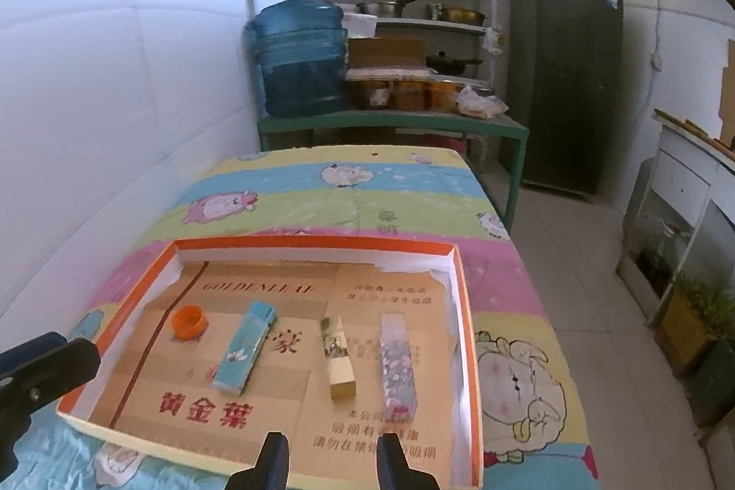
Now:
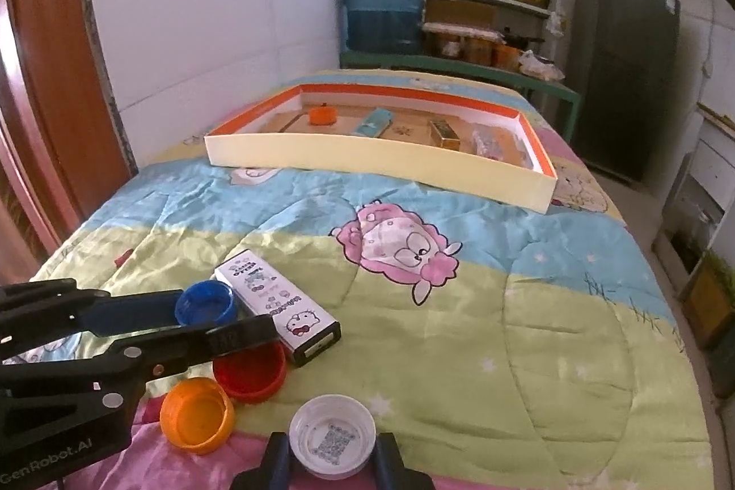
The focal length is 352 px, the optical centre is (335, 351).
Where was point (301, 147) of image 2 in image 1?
[150, 448]
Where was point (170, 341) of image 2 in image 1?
moved
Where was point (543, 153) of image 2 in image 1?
[478, 393]
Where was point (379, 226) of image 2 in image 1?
out of view
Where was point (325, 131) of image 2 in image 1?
[192, 356]
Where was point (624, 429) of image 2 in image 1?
out of view
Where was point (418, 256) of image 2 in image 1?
out of view
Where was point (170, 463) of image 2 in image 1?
out of view
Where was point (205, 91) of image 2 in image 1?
[74, 261]
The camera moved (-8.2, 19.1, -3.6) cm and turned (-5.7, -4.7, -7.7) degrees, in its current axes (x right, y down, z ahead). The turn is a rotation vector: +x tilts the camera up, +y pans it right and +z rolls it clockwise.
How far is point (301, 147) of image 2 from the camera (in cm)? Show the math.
Same point in image 1: (150, 448)
Lens distortion: too large to triangulate
Estimated depth ≈ 24.7 cm
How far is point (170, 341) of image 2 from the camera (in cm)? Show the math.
Same point in image 1: it moved, so can't triangulate
Estimated depth ≈ 12.9 cm
